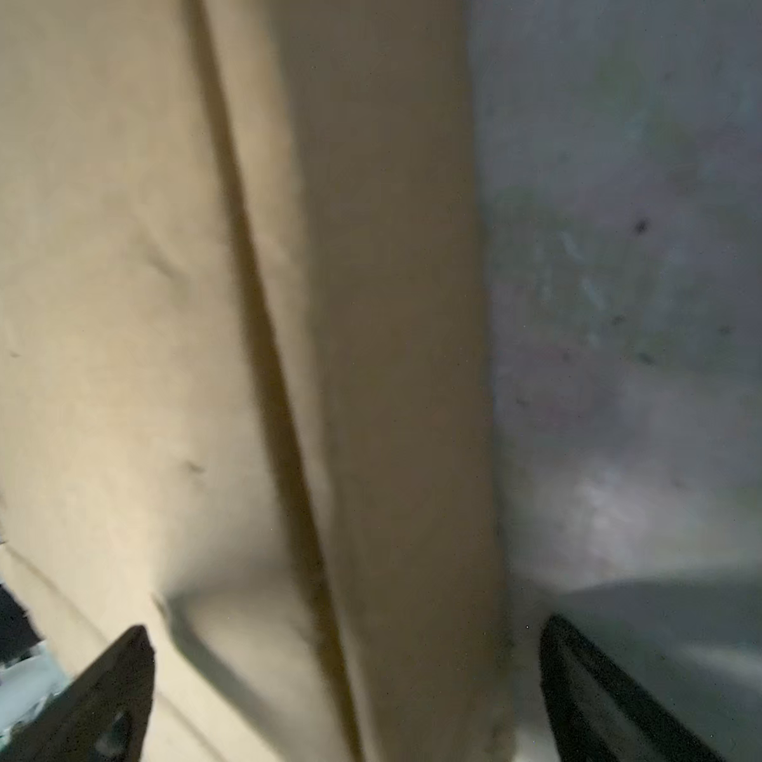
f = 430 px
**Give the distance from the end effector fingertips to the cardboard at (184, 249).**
I estimate 0.081m.

